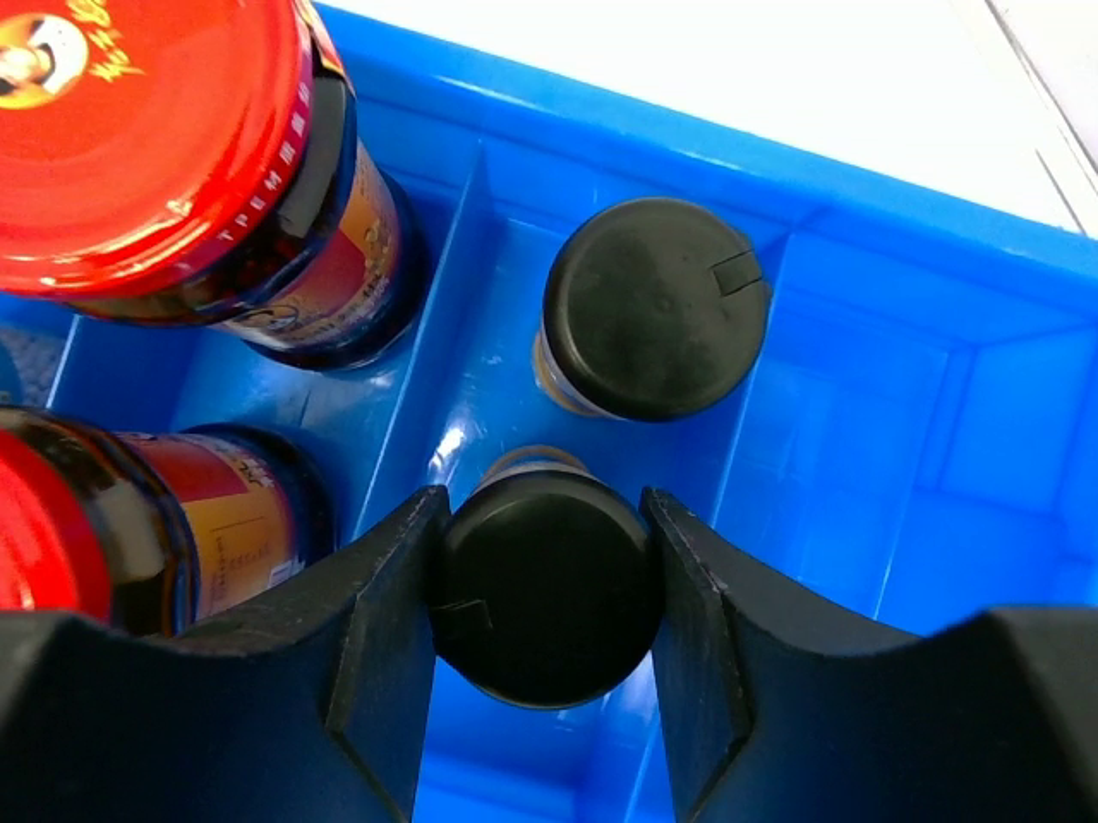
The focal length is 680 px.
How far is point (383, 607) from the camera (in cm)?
9.5
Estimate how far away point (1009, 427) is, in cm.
18.8
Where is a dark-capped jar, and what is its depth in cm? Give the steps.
Pixel: (546, 588)
Opposite edges: (471, 682), (620, 496)
Apparent span = sqrt((620 - 471)**2 + (682 - 496)**2) = 238 px
Actual span ~ 3.9 cm
Distance = focal length * actual span / apparent span = 680 * 3.9 / 238 = 11.1 cm
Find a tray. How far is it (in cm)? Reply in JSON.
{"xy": [892, 395], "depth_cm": 22.7}
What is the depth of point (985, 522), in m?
0.187
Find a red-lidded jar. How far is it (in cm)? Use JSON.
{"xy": [155, 120], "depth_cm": 8.8}
